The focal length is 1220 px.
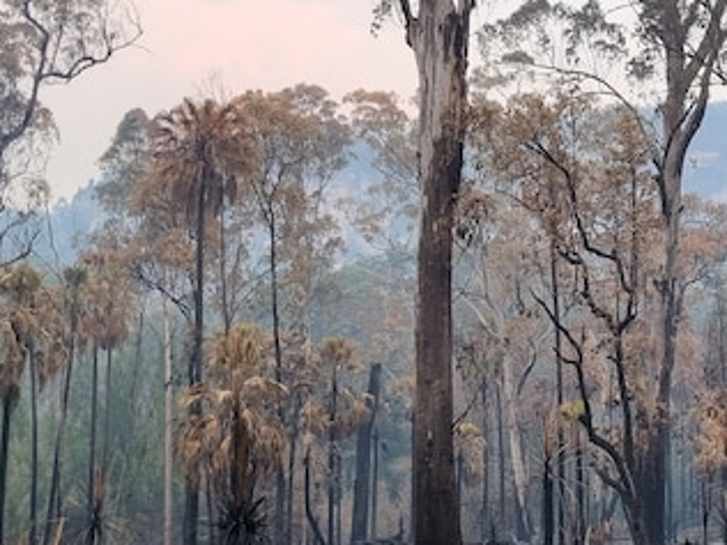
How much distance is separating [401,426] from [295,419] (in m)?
26.5

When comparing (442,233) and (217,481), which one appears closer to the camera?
(442,233)

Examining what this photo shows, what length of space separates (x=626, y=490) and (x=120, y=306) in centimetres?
3120

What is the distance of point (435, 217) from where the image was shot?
20.5m

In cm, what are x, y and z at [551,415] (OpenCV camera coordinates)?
(647, 491, 4193)

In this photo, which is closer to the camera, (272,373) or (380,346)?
(272,373)

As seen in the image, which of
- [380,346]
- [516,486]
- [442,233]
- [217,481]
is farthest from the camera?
[380,346]

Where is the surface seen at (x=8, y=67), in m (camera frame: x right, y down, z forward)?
(-12.16, -7.21, 45.10)

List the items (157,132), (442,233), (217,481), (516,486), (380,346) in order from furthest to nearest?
(380,346)
(516,486)
(157,132)
(217,481)
(442,233)

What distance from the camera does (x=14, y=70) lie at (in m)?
45.1

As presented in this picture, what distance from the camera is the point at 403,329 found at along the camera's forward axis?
226 ft

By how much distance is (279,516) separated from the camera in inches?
1750

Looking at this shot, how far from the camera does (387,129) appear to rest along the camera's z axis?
5223 centimetres

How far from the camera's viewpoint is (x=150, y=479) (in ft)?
193

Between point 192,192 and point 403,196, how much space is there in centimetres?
1565

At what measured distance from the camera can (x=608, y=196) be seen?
3000cm

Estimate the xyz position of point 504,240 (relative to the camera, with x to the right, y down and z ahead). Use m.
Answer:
(6.02, -1.36, 51.58)

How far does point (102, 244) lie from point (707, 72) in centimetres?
3568

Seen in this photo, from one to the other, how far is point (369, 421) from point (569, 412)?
2125cm

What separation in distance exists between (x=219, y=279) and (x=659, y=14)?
24.8 m

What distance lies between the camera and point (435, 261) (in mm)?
20500

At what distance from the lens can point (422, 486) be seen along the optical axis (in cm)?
1963

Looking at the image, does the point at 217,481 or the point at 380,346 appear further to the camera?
the point at 380,346
